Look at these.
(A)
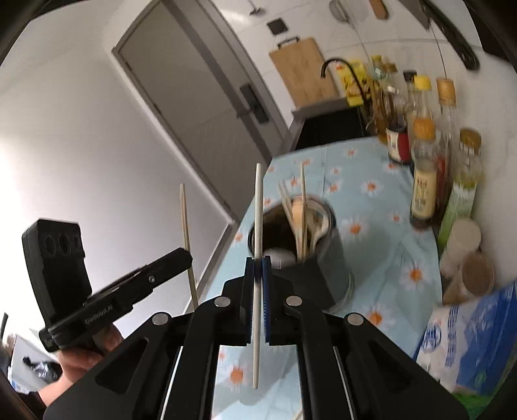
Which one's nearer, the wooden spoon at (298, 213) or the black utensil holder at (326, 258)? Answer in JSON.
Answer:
{"answer": "black utensil holder"}
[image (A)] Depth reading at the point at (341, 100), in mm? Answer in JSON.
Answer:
{"answer_mm": 854}
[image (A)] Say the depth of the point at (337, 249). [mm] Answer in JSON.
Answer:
{"answer_mm": 208}
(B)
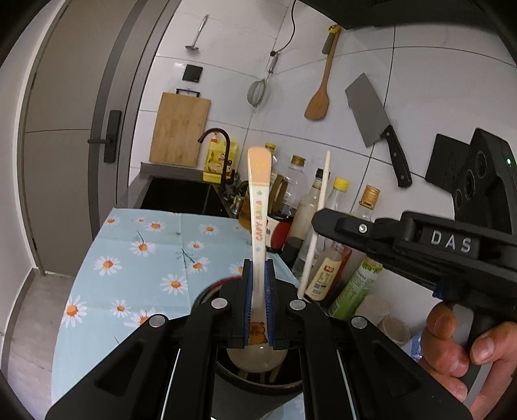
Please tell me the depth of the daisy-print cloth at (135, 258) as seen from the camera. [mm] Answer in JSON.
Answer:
{"answer_mm": 347}
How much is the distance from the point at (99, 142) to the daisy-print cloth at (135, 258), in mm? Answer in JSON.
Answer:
{"answer_mm": 824}
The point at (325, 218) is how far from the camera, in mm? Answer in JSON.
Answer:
{"answer_mm": 135}
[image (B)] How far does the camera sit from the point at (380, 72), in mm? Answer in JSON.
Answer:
{"answer_mm": 306}
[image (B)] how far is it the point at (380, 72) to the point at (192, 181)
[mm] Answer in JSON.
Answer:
{"answer_mm": 902}
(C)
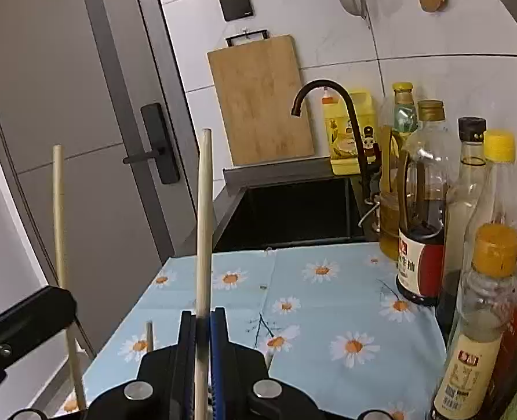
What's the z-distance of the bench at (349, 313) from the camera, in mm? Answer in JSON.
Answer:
{"answer_mm": 459}
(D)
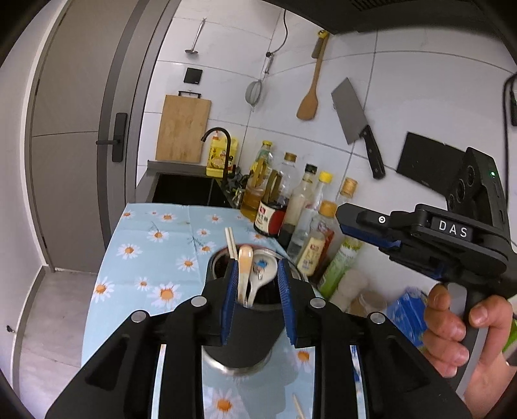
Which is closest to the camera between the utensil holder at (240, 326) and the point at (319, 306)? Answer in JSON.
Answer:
{"answer": "point at (319, 306)"}
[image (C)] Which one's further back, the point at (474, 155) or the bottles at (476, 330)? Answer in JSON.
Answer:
{"answer": "point at (474, 155)"}
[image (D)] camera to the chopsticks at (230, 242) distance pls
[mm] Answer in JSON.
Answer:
{"answer_mm": 230}
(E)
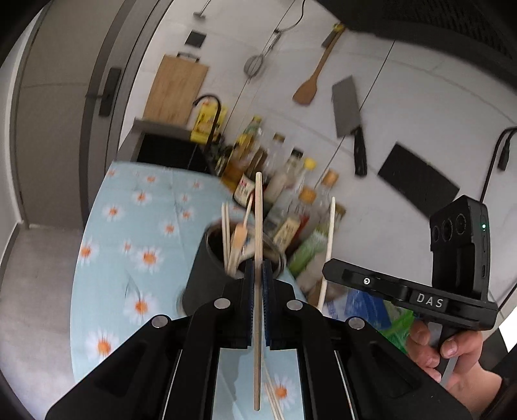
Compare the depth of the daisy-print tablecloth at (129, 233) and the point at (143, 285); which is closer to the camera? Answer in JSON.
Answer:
{"answer": "point at (143, 285)"}
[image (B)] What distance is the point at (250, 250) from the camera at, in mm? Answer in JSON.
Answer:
{"answer_mm": 514}
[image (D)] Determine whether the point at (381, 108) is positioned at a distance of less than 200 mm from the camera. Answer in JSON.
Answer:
{"answer": false}
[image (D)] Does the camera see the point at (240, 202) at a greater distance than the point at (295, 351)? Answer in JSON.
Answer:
{"answer": true}
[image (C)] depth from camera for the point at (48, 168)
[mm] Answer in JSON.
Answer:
{"answer_mm": 1260}
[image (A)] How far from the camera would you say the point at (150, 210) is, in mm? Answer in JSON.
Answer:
{"answer_mm": 1359}
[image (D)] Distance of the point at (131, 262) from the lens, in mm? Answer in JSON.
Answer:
{"answer_mm": 355}
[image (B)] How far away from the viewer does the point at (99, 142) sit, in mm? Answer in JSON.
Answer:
{"answer_mm": 724}
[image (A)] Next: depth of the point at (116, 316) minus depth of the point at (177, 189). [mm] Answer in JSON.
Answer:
{"answer_mm": -1476}
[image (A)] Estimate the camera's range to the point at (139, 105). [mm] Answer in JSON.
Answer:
{"answer_mm": 1241}
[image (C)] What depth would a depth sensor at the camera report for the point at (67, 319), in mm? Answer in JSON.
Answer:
{"answer_mm": 134}
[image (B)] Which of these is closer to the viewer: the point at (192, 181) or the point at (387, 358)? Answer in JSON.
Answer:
{"answer": "point at (387, 358)"}
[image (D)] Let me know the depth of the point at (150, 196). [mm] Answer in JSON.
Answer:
{"answer_mm": 666}
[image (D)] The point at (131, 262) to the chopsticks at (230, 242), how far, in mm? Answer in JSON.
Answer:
{"answer_mm": 279}
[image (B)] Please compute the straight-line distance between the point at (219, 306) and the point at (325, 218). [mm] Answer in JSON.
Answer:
{"answer_mm": 93}
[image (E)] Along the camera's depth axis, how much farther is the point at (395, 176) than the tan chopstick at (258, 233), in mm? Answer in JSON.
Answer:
{"answer_mm": 202}
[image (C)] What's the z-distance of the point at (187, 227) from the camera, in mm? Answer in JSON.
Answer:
{"answer_mm": 1267}
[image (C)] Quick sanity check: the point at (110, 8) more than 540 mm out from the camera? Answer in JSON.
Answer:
{"answer": true}
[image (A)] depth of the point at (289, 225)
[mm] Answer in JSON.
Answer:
{"answer_mm": 269}
